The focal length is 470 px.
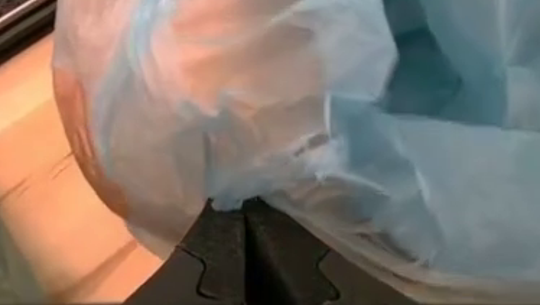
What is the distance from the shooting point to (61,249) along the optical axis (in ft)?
0.954

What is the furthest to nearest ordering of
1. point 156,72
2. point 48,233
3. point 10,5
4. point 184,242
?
point 10,5, point 48,233, point 156,72, point 184,242

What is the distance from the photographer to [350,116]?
0.094 metres

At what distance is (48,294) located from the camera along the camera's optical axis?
27.8cm

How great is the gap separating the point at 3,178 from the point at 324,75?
29.1 cm

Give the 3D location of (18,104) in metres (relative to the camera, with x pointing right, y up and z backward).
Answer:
(-0.191, 0.036, -0.330)

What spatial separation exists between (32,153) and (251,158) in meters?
0.276

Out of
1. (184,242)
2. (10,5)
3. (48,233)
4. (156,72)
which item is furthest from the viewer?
(10,5)

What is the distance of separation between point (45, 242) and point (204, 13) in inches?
9.85

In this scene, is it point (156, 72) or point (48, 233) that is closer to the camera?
point (156, 72)

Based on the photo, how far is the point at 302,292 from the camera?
0.065 metres

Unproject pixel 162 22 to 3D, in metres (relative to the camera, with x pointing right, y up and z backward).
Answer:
(-0.024, 0.029, -0.101)

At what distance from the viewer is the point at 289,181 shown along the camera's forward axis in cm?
9.4

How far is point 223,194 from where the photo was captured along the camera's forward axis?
97mm

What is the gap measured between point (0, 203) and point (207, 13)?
27.0cm

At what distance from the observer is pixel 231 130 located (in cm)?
9.6

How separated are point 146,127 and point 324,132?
0.127 ft

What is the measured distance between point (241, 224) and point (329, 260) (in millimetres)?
20

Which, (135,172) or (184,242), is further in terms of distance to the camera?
(135,172)

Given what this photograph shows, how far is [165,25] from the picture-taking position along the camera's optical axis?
10.0 cm

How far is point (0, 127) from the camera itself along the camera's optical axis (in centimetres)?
32.0

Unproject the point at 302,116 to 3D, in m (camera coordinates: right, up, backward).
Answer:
(0.006, 0.007, -0.093)

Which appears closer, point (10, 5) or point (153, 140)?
point (153, 140)
